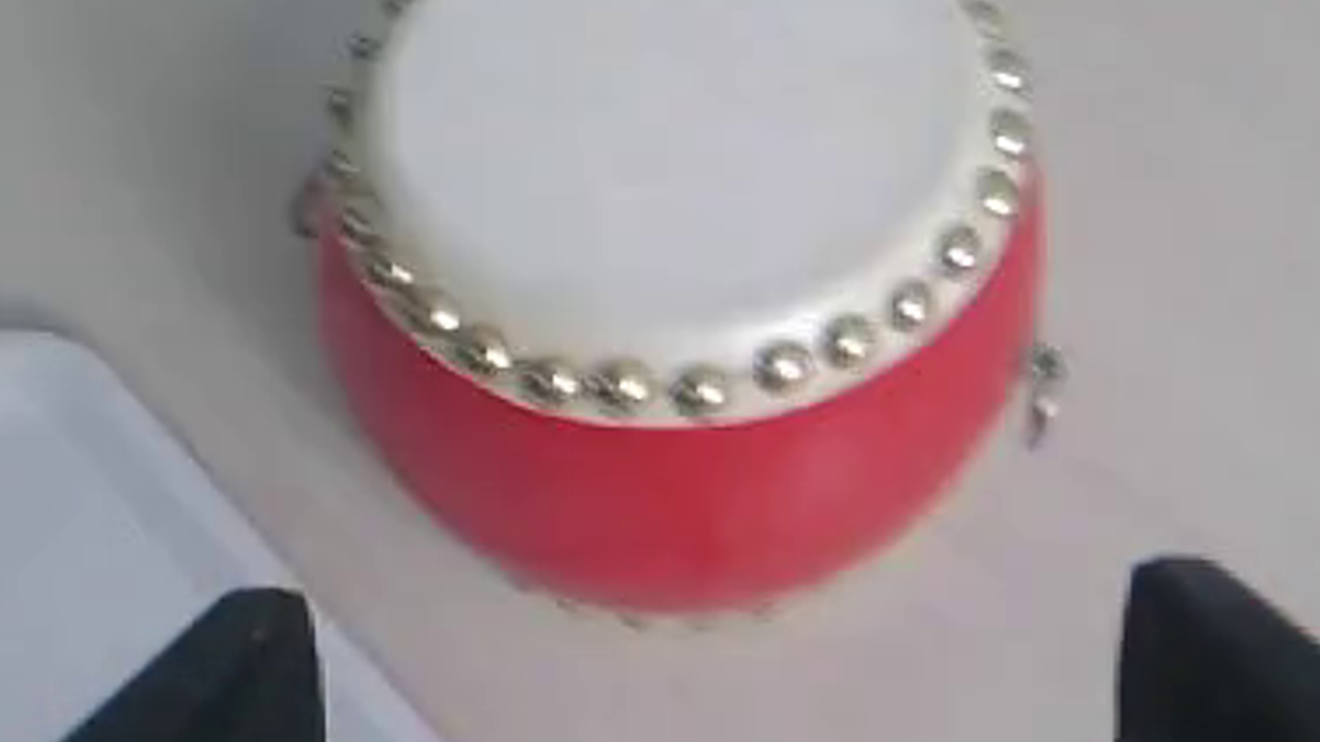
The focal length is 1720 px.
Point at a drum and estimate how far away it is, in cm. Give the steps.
Position in the image: (670, 204)
Edges: (319, 276), (1037, 204)
Size in pixels = √((1037 − 319)² + (276 − 204)²) = 722 px
Actual size ≈ 12.5 cm
Depth = focal length × actual size / size in pixels = 1720 × 12.5 / 722 = 29.8 cm
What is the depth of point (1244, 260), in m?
0.40
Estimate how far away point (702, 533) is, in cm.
29.0
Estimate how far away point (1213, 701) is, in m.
0.10
